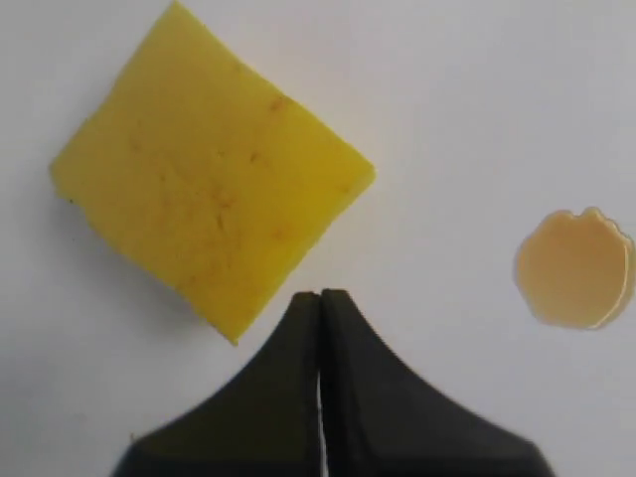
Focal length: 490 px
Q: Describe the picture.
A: A yellow sponge-like square lies on a white surface beside a small amber puddle-like patch, with a black gripper at the bottom edge.
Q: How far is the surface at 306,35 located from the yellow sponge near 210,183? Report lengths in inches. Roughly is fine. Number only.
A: 4
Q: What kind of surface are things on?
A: A plain white surface
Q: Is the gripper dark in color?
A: Yes, the gripper at the bottom edge is black.
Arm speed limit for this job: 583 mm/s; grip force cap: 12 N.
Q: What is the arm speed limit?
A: 583 mm/s
